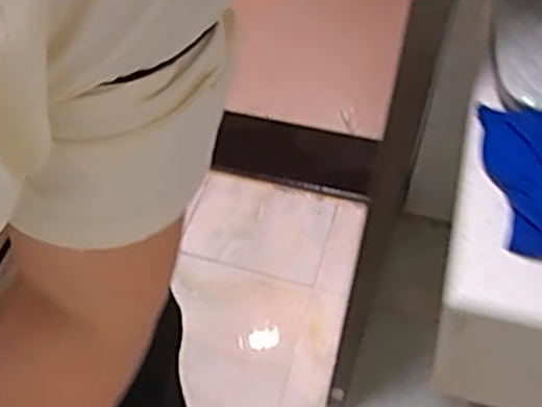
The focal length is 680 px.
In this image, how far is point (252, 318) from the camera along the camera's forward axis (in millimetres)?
1327

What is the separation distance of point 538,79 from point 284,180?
3.249 ft

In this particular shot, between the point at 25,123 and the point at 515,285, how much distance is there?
414 millimetres

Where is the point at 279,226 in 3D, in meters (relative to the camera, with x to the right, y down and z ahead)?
(0.016, 0.054, 1.541)

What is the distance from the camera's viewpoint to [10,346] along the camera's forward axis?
1.123 feet

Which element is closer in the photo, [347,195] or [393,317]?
[393,317]

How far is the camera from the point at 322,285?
1413 millimetres

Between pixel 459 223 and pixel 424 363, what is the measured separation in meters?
0.740

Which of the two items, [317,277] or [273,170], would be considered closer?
[317,277]

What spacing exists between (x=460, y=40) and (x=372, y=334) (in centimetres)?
58.2

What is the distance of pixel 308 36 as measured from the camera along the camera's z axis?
182.5 cm

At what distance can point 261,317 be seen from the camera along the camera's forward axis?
133.2cm

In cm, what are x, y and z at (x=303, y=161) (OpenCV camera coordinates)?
(7.3, -9.8, 162.5)

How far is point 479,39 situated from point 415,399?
638mm

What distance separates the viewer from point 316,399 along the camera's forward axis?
4.136 ft

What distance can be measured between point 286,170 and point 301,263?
0.249 meters

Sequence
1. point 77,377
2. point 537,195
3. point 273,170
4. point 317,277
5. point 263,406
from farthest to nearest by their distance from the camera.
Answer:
point 273,170 → point 317,277 → point 263,406 → point 537,195 → point 77,377

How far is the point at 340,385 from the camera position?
1.164 metres

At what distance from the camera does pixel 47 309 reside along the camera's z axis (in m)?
0.332

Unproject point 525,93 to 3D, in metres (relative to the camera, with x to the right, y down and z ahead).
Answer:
(0.214, -0.093, 0.607)

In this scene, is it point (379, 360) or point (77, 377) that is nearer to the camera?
point (77, 377)

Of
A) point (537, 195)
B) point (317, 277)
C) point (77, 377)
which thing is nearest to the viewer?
point (77, 377)

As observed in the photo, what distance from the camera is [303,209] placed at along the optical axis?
1548 mm
